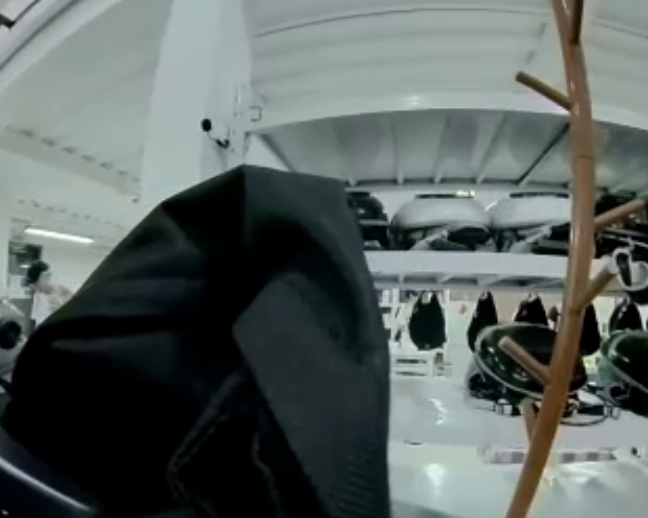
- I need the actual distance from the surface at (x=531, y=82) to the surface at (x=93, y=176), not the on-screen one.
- about 386.4 cm
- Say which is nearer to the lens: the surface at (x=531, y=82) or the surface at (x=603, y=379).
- the surface at (x=531, y=82)
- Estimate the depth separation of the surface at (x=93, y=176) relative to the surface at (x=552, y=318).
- about 183.0 cm
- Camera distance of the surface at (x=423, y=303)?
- about 130.6 cm
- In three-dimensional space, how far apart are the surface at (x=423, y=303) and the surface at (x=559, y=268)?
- about 67.3 cm
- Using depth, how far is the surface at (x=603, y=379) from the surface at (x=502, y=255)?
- about 65.2 cm
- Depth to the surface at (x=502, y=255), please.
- about 71.0 cm
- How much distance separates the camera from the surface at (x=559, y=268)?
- about 67.4 cm
